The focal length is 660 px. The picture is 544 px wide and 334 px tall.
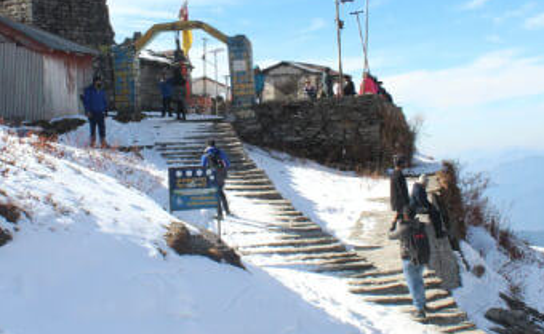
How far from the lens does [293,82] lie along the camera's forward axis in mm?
50868

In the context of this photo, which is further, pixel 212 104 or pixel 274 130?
pixel 212 104

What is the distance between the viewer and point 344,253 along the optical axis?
12.8 m

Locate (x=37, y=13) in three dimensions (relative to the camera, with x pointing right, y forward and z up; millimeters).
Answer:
(-10378, 27980, 6776)

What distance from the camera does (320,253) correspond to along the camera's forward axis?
12.7 m

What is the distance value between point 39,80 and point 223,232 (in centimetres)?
921

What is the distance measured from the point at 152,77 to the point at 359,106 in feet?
72.3

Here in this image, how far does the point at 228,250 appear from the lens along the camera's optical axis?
401 inches

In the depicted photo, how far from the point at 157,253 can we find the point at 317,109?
573 inches

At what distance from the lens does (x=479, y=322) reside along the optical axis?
11.8 m

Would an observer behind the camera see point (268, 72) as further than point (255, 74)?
Yes

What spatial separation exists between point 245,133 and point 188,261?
14.5 meters

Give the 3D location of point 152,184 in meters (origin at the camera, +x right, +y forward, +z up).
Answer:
(-2.82, 15.46, -0.40)

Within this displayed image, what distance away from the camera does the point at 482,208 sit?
1960cm

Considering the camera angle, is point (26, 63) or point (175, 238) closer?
point (175, 238)

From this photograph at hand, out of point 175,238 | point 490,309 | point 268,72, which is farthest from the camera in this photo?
point 268,72

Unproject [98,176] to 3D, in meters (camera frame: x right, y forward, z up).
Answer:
(-3.15, 11.80, -0.17)

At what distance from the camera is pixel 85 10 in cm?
2951

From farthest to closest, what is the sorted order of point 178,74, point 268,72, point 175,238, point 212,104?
1. point 268,72
2. point 212,104
3. point 178,74
4. point 175,238

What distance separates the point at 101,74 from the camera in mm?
29448

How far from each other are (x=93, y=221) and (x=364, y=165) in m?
14.1

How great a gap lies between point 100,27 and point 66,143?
1400cm

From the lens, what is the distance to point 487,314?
12.3 meters
